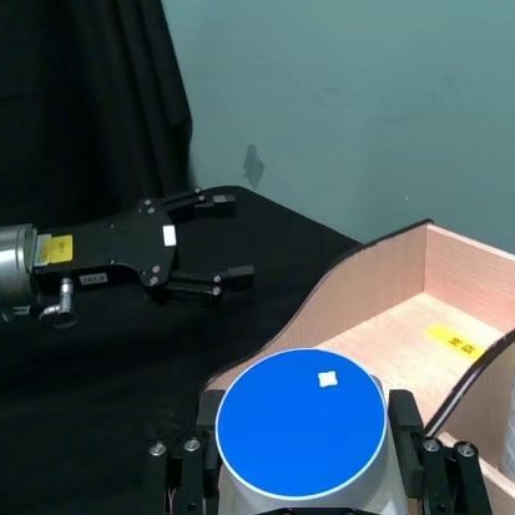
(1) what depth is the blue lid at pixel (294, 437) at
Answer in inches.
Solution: 5.1 in.
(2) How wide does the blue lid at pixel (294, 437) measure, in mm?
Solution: 46 mm.
